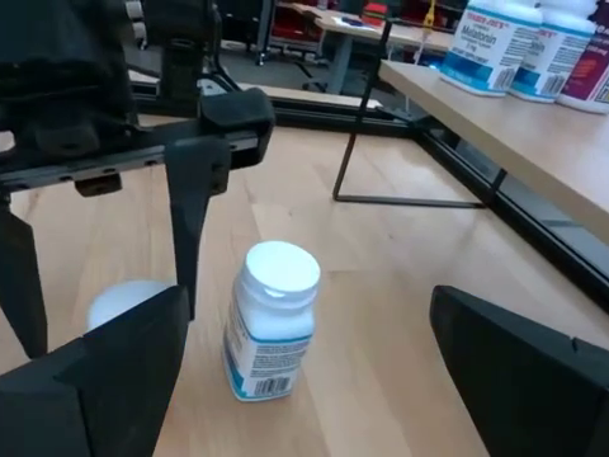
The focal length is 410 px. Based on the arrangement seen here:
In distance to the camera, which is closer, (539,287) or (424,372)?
(424,372)

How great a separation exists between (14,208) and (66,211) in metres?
0.039

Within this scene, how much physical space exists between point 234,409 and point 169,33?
1.444 feet

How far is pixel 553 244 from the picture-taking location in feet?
1.451

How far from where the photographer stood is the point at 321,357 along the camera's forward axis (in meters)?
0.267

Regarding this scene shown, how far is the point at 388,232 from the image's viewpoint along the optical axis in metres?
0.413

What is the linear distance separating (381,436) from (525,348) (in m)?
0.184

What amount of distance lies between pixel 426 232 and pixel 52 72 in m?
0.368

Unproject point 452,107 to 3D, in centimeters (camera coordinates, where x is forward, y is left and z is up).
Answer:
(28.4, -9.8, 8.1)

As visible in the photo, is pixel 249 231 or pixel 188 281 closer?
pixel 188 281

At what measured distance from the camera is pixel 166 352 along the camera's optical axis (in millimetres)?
86

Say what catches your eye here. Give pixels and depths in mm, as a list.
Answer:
- white bottle [274,319]: 199 mm

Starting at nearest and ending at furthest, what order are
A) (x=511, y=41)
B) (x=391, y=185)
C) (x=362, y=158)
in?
(x=511, y=41)
(x=391, y=185)
(x=362, y=158)

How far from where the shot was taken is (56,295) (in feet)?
0.830

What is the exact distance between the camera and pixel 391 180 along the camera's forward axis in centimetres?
51.5

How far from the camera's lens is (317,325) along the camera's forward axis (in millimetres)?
290

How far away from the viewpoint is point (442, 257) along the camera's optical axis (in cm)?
40.0

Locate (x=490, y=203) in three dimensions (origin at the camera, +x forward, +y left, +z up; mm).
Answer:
(511, -221, 30)
